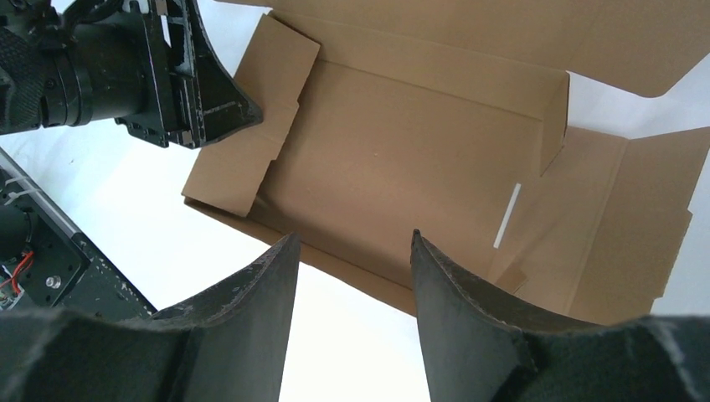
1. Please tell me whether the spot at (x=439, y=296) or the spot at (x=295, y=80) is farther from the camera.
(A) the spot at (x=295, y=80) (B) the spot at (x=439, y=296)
A
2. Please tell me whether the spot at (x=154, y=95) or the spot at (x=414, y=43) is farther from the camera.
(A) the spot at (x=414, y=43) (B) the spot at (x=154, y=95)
A
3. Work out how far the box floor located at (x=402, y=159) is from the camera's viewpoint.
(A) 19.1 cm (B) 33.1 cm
B
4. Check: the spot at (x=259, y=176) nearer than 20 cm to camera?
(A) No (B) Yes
A
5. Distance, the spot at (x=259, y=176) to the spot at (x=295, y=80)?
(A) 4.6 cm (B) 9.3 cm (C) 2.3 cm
B
